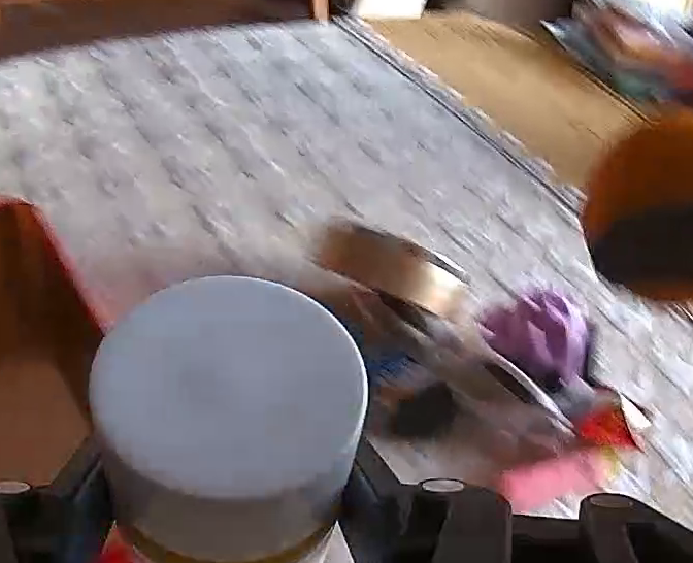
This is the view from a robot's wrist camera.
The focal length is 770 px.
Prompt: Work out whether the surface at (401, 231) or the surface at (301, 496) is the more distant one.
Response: Farther: the surface at (401, 231)

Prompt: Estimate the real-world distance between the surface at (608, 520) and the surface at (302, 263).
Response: Best guess: 322 millimeters.

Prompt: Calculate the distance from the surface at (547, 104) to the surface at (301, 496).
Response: About 558 millimeters, straight-line.

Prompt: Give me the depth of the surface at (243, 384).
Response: 114 millimeters or so.

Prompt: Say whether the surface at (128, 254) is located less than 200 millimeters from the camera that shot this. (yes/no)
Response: No.

